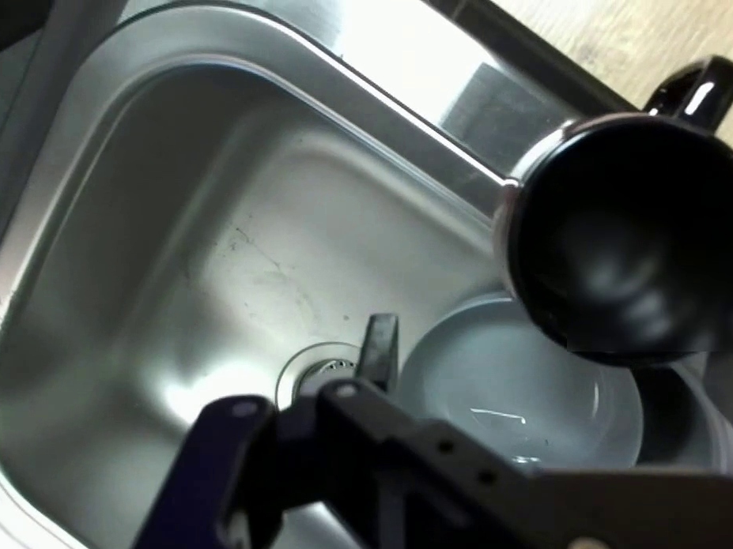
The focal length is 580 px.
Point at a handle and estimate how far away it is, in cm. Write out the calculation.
Location: (693, 97)
Opposite edges: (679, 119), (718, 56)
Apparent size = √((718 - 679)² + (119 - 56)²) = 74 px
Real size ≈ 2.6 cm
Distance = focal length · real size / apparent size = 580 · 2.6 / 74 = 20.4 cm
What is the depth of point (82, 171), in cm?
34.1
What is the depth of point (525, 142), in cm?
29.8
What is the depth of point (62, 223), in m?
0.35
